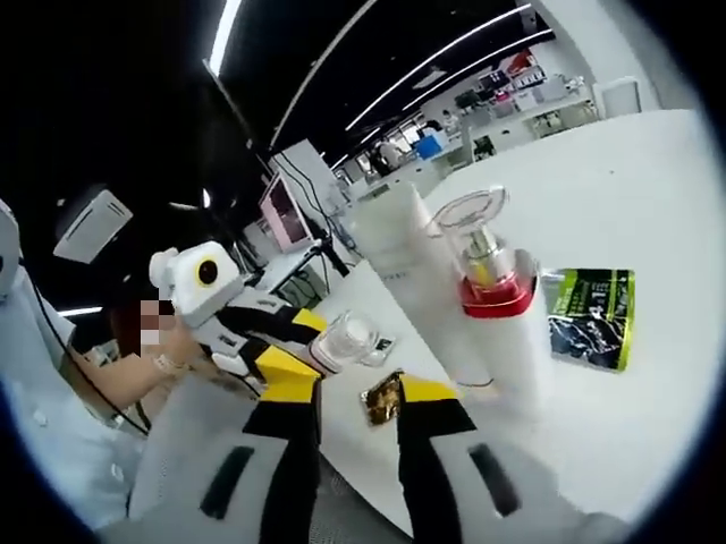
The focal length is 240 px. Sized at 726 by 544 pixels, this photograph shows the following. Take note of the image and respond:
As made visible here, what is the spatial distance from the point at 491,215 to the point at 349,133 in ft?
18.562

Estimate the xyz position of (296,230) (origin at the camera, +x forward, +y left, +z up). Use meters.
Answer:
(0.711, 0.195, 0.128)

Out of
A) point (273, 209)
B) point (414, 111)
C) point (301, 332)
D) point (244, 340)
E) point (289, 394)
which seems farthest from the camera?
point (414, 111)

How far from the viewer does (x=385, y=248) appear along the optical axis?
0.431ft

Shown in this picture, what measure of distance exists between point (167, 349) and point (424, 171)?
9.010 ft

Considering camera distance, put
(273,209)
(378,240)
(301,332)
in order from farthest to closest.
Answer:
1. (273,209)
2. (301,332)
3. (378,240)

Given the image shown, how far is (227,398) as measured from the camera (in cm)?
27.2

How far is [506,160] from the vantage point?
2.227 ft

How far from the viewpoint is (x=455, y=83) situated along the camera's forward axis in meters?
3.555

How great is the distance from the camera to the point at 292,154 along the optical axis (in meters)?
4.162

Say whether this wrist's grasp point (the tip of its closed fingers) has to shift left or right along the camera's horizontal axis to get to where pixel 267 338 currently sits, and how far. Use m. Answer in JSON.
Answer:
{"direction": "left", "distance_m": 0.105}

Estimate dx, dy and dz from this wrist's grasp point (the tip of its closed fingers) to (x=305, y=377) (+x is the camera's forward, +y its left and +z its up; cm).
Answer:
(2.2, 4.8, -1.7)

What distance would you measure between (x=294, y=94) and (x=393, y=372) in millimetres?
3826

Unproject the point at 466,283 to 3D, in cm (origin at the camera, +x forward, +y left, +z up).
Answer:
(11.1, -5.3, -0.6)

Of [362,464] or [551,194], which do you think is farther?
[551,194]

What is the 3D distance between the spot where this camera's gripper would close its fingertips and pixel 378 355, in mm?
196

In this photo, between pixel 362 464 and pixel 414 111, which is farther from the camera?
pixel 414 111

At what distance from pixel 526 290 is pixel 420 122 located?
564.6cm

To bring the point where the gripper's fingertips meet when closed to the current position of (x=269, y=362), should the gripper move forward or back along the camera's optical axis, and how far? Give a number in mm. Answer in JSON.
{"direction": "forward", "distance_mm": 26}

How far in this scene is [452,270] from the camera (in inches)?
4.51

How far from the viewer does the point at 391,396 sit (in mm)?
235

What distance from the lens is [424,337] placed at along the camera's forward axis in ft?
0.503

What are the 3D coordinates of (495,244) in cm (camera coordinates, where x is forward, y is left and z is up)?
(8.8, -5.6, 1.2)

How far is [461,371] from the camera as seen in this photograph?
15.5 centimetres

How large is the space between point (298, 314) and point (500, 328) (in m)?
0.159

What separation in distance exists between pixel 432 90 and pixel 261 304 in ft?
18.593
